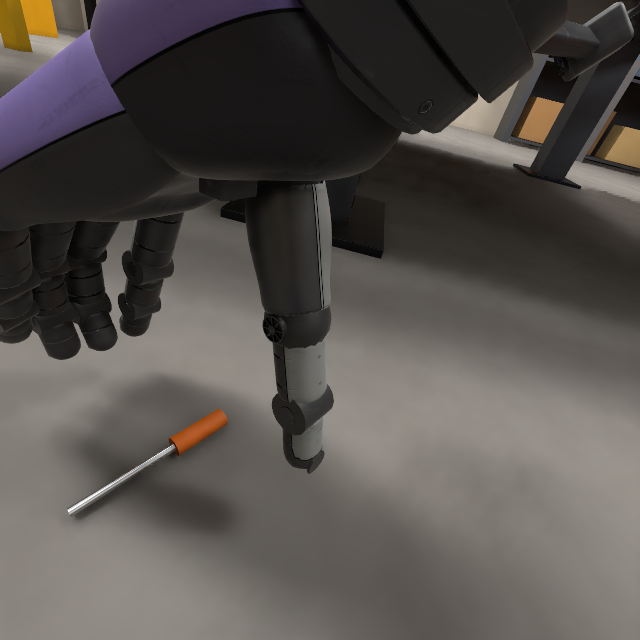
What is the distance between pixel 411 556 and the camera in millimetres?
275

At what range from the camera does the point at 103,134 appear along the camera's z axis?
3.40 inches

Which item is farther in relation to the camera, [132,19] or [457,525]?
[457,525]

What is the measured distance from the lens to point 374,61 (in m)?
0.072

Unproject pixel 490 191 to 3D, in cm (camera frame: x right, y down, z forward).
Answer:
(79.9, -60.2, 158.4)

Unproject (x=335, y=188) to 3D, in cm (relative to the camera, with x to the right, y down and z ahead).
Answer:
(3.4, -29.0, 74.6)

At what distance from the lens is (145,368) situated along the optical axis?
37.0 centimetres

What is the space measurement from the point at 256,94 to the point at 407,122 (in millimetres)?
43

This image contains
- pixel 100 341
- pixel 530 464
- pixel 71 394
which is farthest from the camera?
pixel 530 464

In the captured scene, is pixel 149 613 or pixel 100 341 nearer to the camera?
pixel 149 613

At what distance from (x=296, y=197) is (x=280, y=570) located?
259mm

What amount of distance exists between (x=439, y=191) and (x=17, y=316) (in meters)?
1.434

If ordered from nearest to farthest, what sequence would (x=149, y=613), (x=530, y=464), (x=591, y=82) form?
(x=149, y=613)
(x=530, y=464)
(x=591, y=82)

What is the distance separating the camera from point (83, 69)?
82mm

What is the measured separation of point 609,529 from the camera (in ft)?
1.080

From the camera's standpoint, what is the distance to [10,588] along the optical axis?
0.700 ft

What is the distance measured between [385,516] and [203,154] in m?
0.312

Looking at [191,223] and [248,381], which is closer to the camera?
[248,381]

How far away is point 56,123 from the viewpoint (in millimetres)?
88

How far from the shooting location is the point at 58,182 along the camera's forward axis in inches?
3.87

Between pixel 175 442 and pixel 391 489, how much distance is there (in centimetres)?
20.1

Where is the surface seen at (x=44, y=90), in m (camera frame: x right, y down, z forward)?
(-0.072, -0.060, 0.088)

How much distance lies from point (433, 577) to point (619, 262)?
48.98 inches
